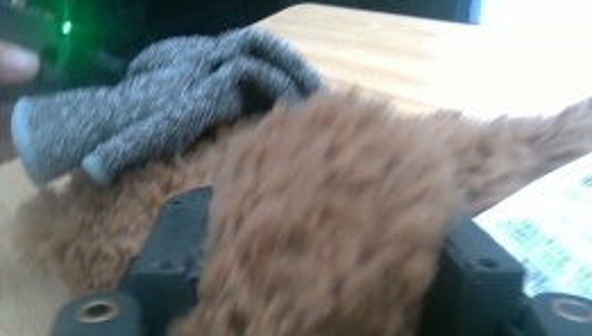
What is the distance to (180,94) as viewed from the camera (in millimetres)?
176

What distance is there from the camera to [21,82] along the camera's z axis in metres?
0.22

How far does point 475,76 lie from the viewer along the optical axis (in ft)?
1.46

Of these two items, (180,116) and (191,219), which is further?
(180,116)

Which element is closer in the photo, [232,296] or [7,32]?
[232,296]

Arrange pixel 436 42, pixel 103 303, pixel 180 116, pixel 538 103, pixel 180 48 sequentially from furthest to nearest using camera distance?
1. pixel 436 42
2. pixel 538 103
3. pixel 180 48
4. pixel 180 116
5. pixel 103 303

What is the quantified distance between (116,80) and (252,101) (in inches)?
3.37

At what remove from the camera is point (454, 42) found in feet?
1.69

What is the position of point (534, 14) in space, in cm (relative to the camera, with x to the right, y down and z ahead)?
(77.8, -50.0, 170.1)

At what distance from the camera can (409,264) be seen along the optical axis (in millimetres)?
71

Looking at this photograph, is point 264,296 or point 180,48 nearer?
point 264,296

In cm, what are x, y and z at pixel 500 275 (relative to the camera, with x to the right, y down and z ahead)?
(2.9, 1.5, 7.0)

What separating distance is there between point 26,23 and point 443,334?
0.700ft

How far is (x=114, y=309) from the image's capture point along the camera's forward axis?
0.07 meters

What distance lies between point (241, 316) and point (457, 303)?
0.03 metres

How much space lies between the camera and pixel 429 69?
1.542 ft

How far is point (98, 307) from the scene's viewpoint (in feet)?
0.22

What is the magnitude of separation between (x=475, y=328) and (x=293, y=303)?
0.03m

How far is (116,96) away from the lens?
0.18 meters

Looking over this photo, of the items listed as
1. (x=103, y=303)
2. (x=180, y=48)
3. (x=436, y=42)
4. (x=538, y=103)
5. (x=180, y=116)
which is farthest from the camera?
(x=436, y=42)

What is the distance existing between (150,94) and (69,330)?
12.8 cm

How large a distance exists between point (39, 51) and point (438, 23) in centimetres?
45.0

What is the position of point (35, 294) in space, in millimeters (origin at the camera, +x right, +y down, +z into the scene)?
(-162, 78, 291)
